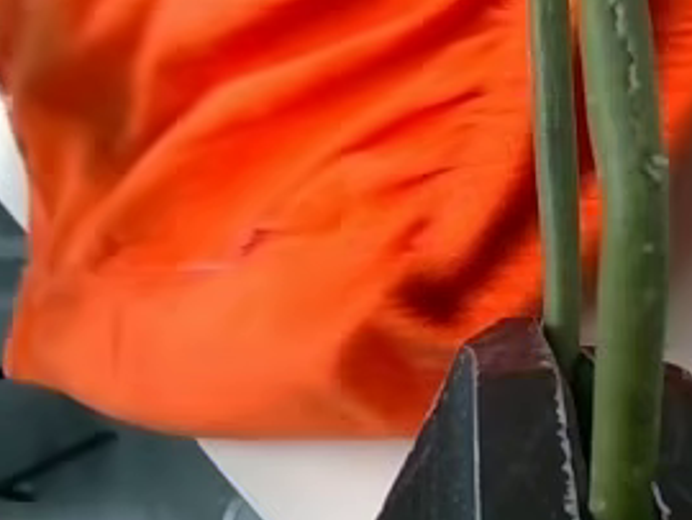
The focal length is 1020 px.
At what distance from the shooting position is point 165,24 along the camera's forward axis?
28.4cm

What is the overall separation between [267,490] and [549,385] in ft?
0.61

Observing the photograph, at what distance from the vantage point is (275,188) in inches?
9.40

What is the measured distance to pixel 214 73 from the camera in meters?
0.27

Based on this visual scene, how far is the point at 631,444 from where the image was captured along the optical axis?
62 mm

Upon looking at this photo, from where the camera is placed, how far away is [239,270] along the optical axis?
0.804ft

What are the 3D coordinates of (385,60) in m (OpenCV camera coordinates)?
(0.008, -0.040, 0.206)

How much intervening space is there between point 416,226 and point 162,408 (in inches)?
4.65

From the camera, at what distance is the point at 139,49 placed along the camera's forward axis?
0.979 ft

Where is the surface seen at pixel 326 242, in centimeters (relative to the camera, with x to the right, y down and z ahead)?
(-0.3, -0.4, 21.3)

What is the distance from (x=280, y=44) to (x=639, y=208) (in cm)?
19.3

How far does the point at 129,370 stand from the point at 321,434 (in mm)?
87

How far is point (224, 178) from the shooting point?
0.858ft

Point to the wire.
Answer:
(618, 65)

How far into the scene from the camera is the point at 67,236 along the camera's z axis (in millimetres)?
342
